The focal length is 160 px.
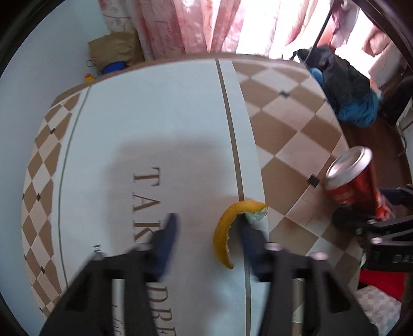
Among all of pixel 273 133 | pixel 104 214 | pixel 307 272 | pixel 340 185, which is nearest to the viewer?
pixel 307 272

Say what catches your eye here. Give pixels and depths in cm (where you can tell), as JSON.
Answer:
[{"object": "can", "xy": [354, 180]}, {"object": "paper bag", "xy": [116, 49]}, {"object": "curled orange peel", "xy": [225, 227], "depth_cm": 10.8}, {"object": "tablecloth", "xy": [160, 116], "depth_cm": 17.3}]

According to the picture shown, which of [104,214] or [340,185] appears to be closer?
[340,185]

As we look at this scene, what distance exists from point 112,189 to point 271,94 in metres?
0.231

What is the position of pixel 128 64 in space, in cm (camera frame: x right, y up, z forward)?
(-44.6, 62.9, 65.4)

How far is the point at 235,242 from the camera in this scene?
0.440 ft

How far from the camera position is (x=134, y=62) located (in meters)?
0.659

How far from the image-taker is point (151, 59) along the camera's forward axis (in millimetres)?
657

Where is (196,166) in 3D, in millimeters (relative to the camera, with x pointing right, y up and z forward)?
(-11, 8, 155)

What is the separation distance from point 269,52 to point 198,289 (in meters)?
0.967

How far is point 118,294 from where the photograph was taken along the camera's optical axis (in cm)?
10.9

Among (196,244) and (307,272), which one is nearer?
(307,272)

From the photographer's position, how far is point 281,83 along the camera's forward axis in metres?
0.190

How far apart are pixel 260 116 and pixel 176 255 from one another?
175mm

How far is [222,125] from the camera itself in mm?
168

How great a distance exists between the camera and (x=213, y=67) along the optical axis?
19.9 centimetres

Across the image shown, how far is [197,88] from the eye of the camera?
185 mm

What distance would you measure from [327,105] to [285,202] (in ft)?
0.604
